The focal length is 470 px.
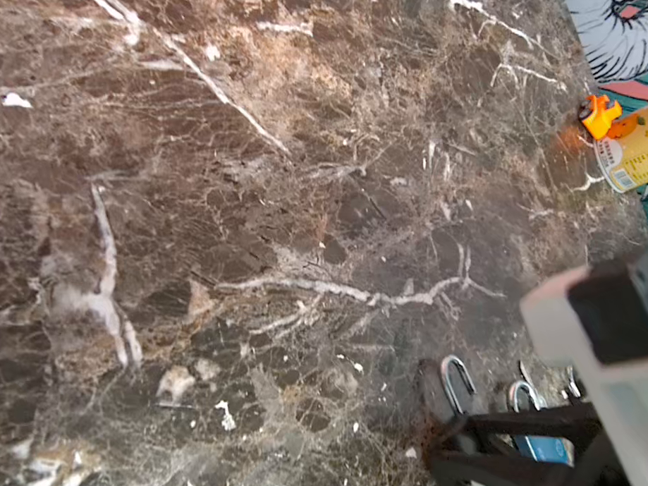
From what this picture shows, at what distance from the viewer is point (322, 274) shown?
0.256m

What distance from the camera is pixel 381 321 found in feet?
0.895

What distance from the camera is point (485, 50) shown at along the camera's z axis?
454mm

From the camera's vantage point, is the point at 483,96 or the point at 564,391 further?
the point at 483,96

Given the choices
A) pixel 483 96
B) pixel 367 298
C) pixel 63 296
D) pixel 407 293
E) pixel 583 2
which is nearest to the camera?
pixel 63 296

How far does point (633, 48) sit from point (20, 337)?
0.764m

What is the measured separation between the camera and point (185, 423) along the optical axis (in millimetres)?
189

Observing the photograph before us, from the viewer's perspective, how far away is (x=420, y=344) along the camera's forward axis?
0.286 meters

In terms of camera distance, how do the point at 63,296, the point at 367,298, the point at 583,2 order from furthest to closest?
the point at 583,2 > the point at 367,298 > the point at 63,296

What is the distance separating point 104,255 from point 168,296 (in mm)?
30

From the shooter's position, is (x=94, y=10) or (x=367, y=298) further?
(x=367, y=298)

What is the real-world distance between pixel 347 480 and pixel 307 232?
0.396 feet

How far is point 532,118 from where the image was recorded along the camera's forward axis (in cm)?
47.3

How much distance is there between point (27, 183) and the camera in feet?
0.598

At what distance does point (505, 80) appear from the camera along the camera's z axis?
1.513 ft

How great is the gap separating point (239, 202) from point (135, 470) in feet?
0.401

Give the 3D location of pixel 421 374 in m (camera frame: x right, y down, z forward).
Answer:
(0.057, 0.073, 0.278)

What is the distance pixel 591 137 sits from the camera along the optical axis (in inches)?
21.77

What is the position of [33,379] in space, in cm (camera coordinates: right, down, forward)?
(-10.3, 4.6, 16.3)

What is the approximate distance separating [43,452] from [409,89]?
0.309m

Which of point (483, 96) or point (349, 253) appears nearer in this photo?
point (349, 253)

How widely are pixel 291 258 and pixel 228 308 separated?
1.80 inches

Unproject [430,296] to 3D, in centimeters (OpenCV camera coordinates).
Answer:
(6.8, 3.3, 30.5)
